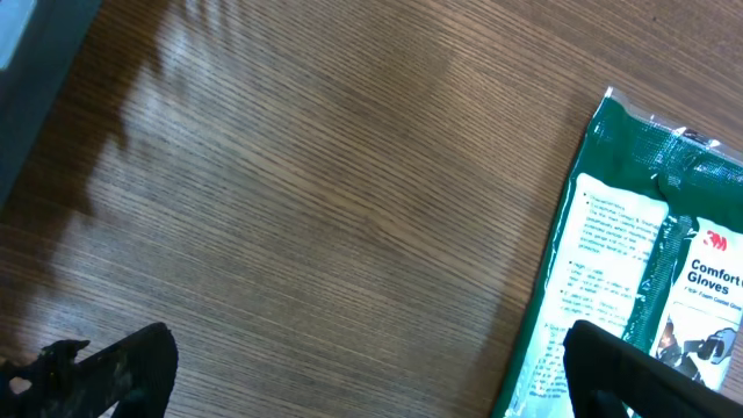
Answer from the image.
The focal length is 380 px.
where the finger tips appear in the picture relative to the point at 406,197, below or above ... below
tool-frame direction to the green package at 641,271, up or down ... down
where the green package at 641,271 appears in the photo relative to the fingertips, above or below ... above
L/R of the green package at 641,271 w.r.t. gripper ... right
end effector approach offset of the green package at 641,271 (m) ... 0.10
